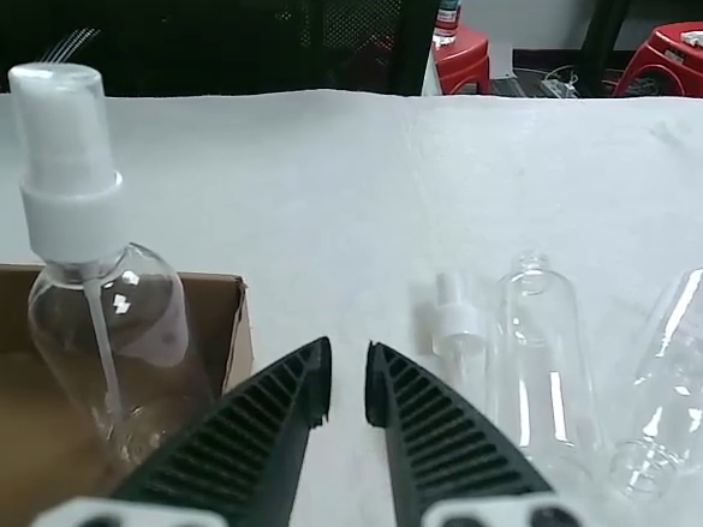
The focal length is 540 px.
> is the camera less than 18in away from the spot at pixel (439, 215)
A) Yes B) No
A
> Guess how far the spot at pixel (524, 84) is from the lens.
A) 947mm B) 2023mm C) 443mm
B
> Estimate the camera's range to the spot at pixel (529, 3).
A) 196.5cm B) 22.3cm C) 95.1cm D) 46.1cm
A
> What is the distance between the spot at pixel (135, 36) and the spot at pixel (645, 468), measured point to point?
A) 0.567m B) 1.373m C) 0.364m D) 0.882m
A
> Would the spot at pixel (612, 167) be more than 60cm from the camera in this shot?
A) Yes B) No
B
